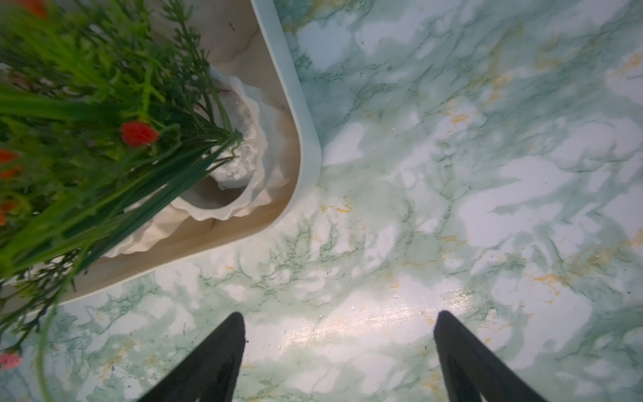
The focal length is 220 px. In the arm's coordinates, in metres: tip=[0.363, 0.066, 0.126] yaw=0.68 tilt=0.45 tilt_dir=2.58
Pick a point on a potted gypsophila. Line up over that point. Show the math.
Potted gypsophila: at (117, 130)
Going straight down, the gripper lands at: (354, 250)
Gap right in the picture ~ -0.077 m
Gap up in the picture ~ 0.073 m
Picture right, in the arm's axes = (cos(yaw), sin(yaw)) = (cos(0.68), sin(0.68)) = (0.778, 0.629)
Picture up, in the arm's axes = (-sin(yaw), cos(yaw)) = (-0.629, 0.778)
Move = gap right * picture right + gap up * picture up = -0.077 * (0.778, 0.629) + 0.073 * (-0.629, 0.778) = (-0.106, 0.008) m
New position = tip + move = (0.363, 0.066) + (-0.106, 0.008) = (0.257, 0.074) m
Distance to move = sqrt((-0.106)**2 + 0.008**2) = 0.106 m
Already lined up (within 0.02 m)? 0.106 >= 0.02, so no
